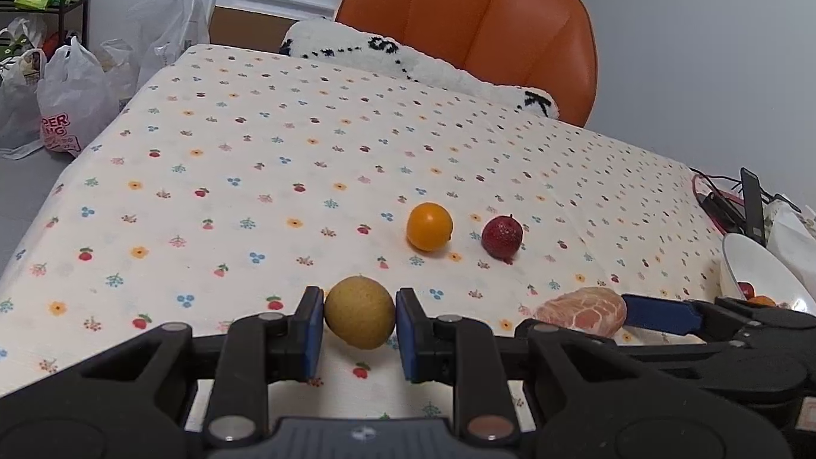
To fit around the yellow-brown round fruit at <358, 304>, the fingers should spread 3cm.
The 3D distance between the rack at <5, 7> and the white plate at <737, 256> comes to 197cm.
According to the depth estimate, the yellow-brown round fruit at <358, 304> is 15cm from the camera.
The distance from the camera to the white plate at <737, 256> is 30cm.
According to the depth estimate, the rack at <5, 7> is 109cm from the camera.
